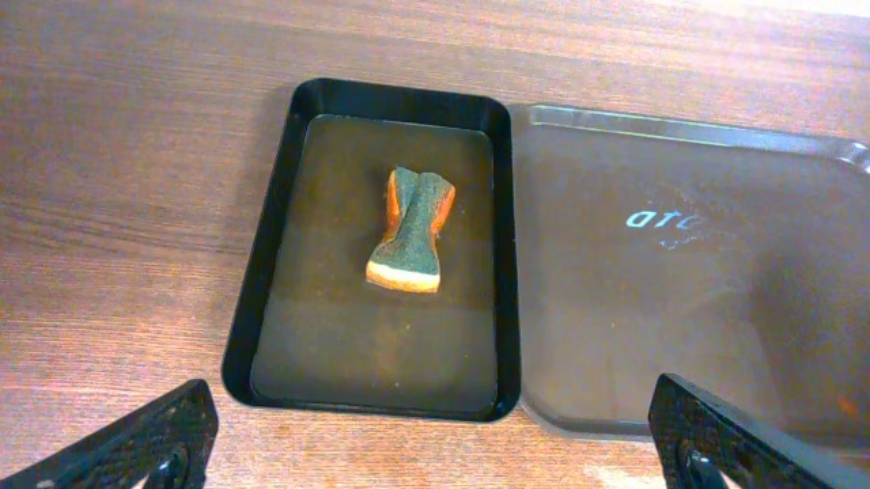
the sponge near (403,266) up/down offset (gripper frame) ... Down by 3.2 in.
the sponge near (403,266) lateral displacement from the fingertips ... Left by 0.9 in.
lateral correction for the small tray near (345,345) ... Left.
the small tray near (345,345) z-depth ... 12.6 in.
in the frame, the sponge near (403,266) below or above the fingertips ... Above.
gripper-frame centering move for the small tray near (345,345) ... Left by 2.6 in; down by 5.2 in.
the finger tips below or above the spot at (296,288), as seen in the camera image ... Below.
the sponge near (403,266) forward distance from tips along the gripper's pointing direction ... 8.2 in.
